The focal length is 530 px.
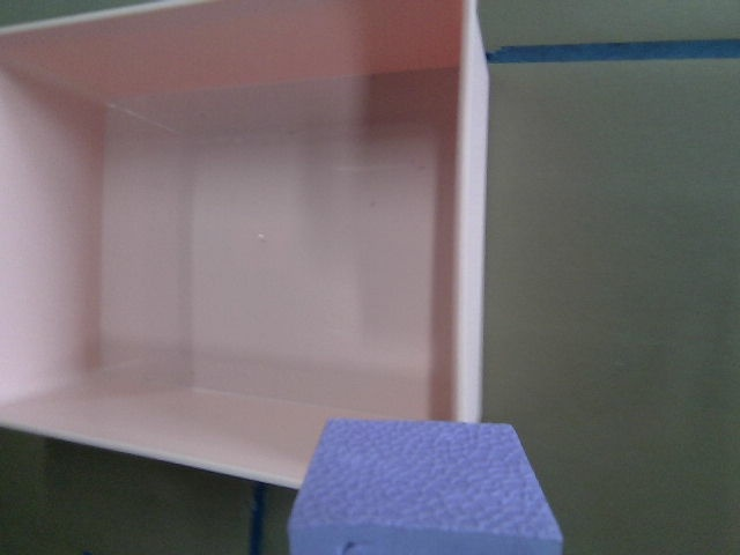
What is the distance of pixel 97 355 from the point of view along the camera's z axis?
427mm

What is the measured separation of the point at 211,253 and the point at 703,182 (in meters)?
0.316

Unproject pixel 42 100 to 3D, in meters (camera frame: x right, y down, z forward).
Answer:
(-0.235, -0.125, 0.380)

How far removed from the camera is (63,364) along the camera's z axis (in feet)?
1.317

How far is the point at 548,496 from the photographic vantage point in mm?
313

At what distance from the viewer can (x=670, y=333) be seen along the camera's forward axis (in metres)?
0.292

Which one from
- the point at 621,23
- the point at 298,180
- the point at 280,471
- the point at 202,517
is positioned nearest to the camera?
the point at 280,471

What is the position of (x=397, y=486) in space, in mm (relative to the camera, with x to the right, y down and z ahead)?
(5, 44, 113)

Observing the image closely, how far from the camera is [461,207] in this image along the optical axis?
0.226 m

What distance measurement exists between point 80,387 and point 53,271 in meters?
0.091

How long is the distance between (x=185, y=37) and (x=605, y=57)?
24.0cm

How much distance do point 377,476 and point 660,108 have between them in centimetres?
27.3

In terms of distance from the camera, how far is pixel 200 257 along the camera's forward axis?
396 mm

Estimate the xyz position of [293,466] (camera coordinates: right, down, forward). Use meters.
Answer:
(-0.041, 0.100, 0.280)

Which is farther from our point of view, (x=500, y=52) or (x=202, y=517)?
(x=202, y=517)

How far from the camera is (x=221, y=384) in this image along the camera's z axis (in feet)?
1.279

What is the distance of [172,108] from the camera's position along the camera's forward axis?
403mm

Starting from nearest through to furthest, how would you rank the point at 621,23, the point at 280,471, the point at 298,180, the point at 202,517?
the point at 280,471, the point at 621,23, the point at 298,180, the point at 202,517

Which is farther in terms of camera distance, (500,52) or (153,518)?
(153,518)

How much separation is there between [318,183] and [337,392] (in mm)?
141

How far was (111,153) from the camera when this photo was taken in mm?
425

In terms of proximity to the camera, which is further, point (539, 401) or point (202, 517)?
point (202, 517)

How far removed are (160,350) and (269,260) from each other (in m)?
0.118
